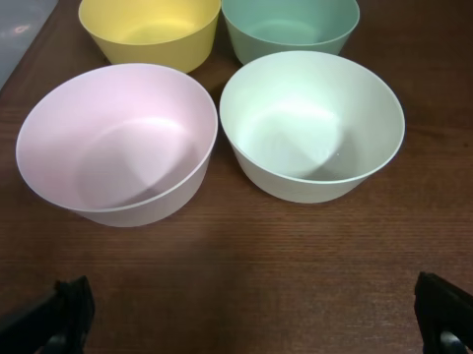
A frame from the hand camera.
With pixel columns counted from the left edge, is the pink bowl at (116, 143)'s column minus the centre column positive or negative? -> negative
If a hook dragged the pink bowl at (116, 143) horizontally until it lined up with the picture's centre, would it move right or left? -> right
